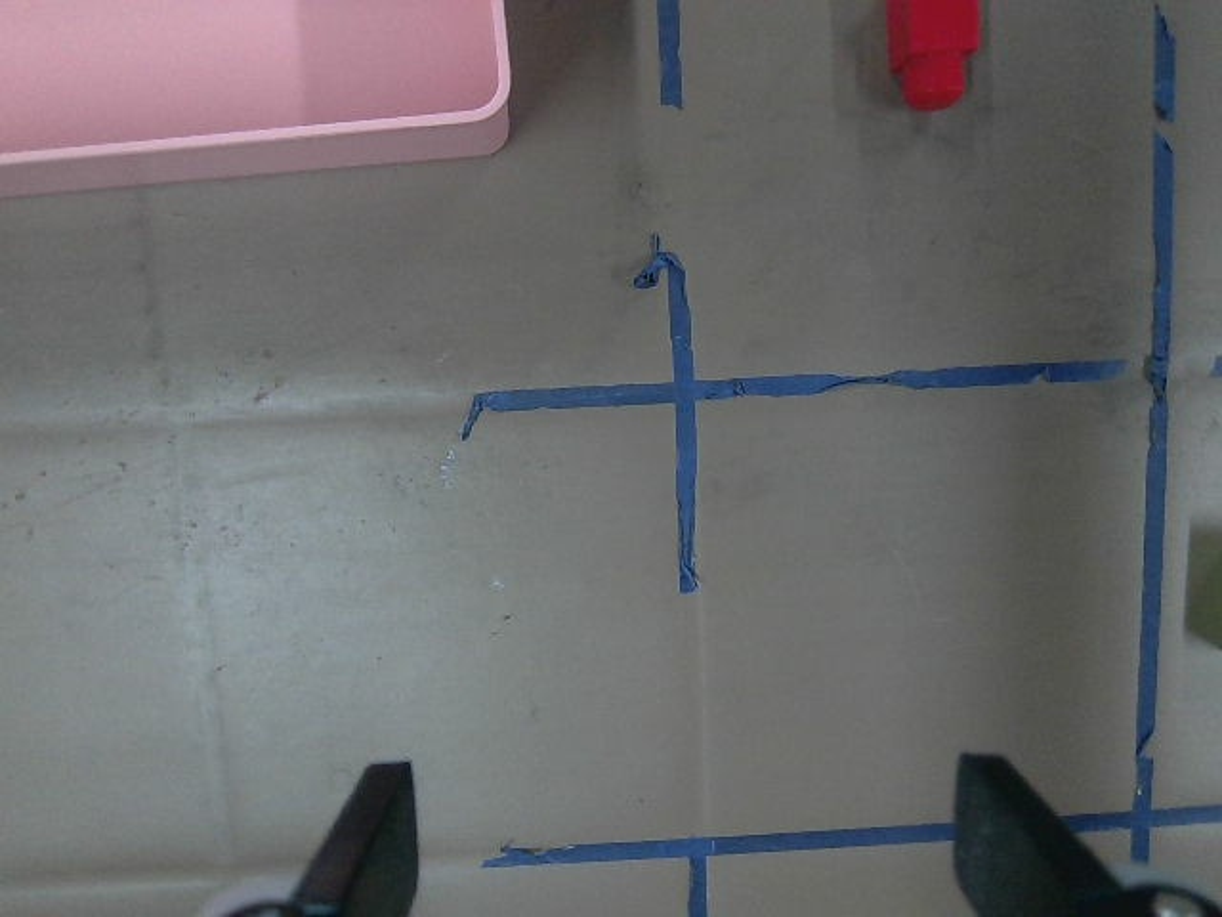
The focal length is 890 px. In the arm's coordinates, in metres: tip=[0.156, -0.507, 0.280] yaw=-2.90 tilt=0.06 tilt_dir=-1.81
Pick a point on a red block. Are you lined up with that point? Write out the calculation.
Red block: at (936, 33)
Spot straight below the gripper: (626, 538)
Gap right in the picture ≈ 0.138 m
Gap up in the picture ≈ 0.227 m
Picture right, in the arm's axes = (cos(yaw), sin(yaw)) = (cos(-2.90), sin(-2.90)) = (-0.971, -0.239)
Picture up, in the arm's axes = (-sin(yaw), cos(yaw)) = (0.239, -0.971)
Move = gap right × picture right + gap up × picture up = 0.138 × (-0.971, -0.239) + 0.227 × (0.239, -0.971) = (-0.080, -0.253) m
Goal = tip + move = (0.156, -0.507) + (-0.080, -0.253) = (0.076, -0.760) m
Distance to move = √((-0.080)² + (-0.253)²) = 0.265 m
Lined up (within 0.02 m)? 0.265 ≥ 0.02, so no
